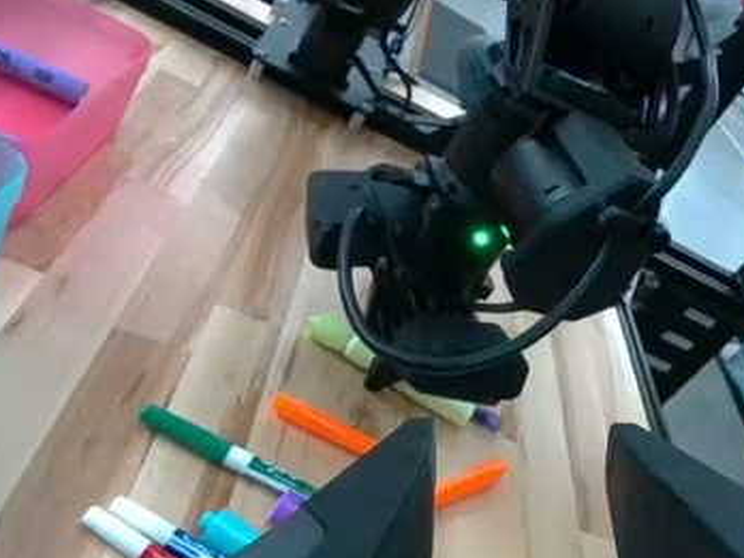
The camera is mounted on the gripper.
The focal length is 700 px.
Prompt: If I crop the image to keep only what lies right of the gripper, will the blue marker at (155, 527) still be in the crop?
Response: No.

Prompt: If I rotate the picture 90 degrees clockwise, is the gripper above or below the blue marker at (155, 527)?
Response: Below.

